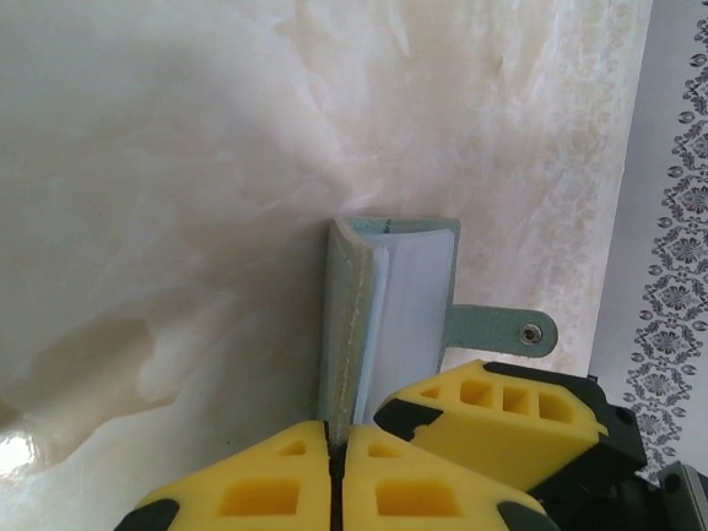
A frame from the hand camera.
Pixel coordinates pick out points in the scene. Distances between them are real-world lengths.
Pixel (558, 524) and pixel (84, 75) are 18.9 cm apart.
Comparing pixel (558, 524) with pixel (60, 488), the object at greater depth is pixel (558, 524).
Measured from the camera, pixel (531, 362) is 38.4 cm away.
Along the camera's viewing axis, pixel (188, 450) is 12.3 cm out.
Measured from the camera, pixel (508, 460) is 15.3 cm away.
